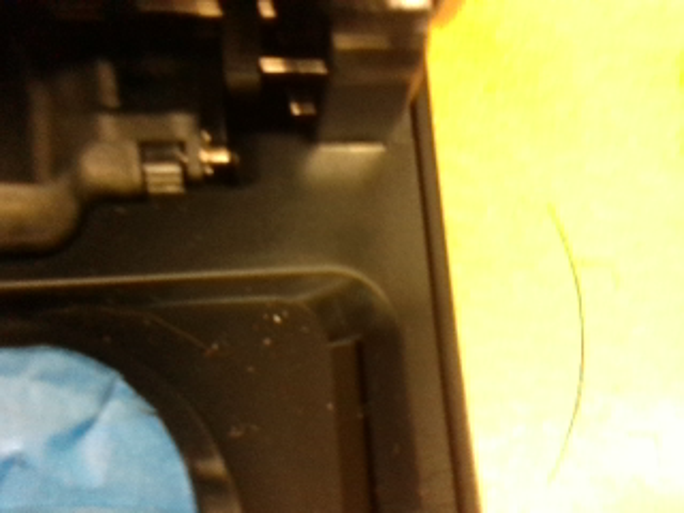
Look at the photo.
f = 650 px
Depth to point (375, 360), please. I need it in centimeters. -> 9.0
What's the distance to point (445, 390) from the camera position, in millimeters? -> 87
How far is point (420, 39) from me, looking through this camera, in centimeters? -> 7.2
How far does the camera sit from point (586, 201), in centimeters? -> 40.0
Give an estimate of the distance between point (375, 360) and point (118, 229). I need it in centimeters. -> 3.8
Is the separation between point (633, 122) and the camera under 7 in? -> no
